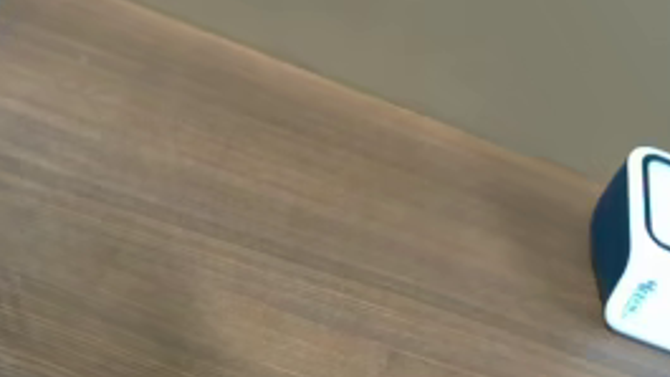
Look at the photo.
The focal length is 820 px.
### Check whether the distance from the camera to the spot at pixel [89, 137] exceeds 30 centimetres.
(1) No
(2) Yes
2

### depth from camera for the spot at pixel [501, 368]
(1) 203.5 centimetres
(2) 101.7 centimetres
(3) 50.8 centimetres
3

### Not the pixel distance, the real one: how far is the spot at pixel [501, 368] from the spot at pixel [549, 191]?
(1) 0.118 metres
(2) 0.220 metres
2

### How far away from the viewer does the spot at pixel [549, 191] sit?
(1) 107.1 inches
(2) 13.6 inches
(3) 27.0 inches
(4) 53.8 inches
3

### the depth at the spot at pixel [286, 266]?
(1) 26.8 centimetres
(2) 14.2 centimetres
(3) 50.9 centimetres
3

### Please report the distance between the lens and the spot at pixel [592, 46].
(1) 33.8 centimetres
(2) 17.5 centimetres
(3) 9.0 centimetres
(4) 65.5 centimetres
4

